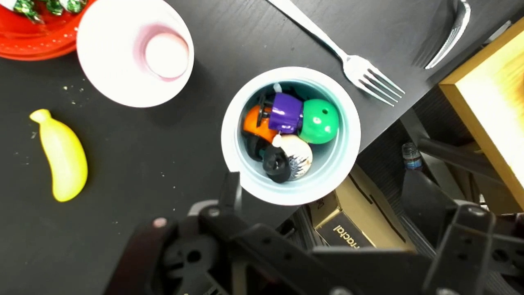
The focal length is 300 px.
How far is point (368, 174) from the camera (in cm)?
113.9
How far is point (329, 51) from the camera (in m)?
0.31
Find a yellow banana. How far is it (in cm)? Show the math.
Location: (63, 155)
Endpoints: (50, 113), (75, 196)
Size in pixels = sqrt((75 - 50)^2 + (196 - 113)^2) = 87 px
Physical size: about 8.9 cm
Depth = focal length * physical size / size in pixels = 300 * 8.9 / 87 = 30.7 cm
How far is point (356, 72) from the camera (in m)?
0.32
